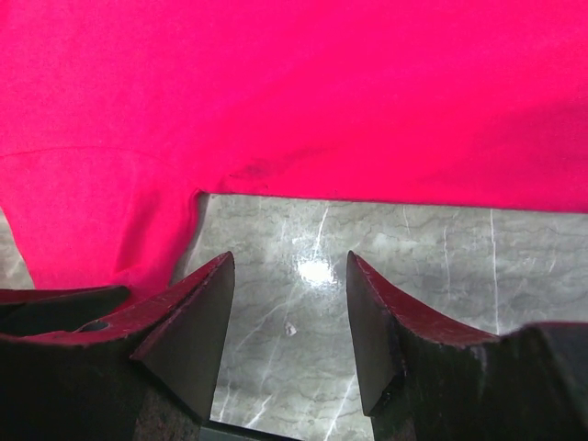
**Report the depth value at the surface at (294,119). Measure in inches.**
Around 8.2 inches.

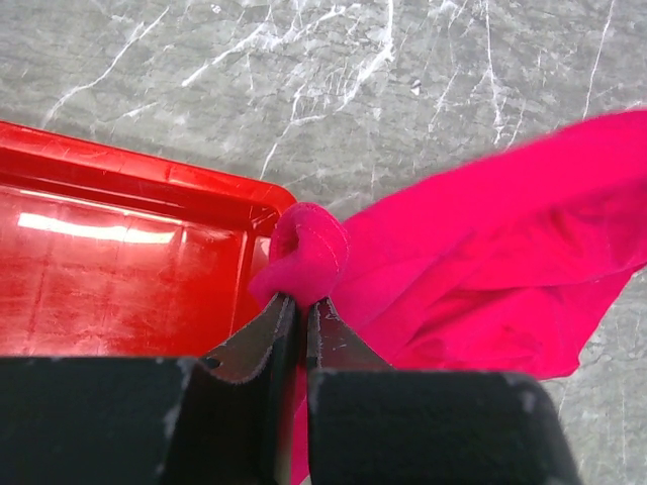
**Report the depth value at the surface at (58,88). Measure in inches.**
Around 10.1 inches.

